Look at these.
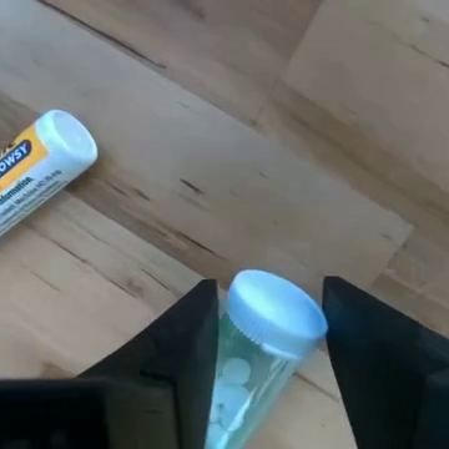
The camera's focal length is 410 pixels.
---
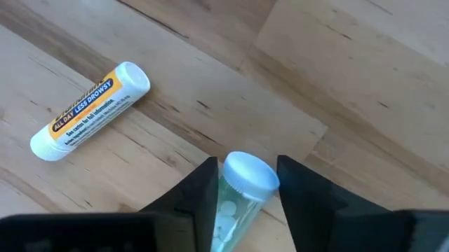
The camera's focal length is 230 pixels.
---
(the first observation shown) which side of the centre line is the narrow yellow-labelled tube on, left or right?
Left.
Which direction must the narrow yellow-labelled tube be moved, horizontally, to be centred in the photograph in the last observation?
Right.
